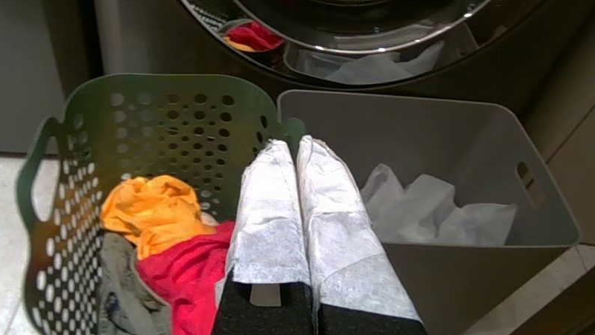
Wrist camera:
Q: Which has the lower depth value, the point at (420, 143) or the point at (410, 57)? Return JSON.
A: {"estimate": "point at (410, 57)"}
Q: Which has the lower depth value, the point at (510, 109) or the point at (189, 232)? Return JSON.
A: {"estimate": "point at (189, 232)"}
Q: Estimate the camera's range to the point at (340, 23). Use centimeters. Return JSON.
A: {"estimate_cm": 65.2}
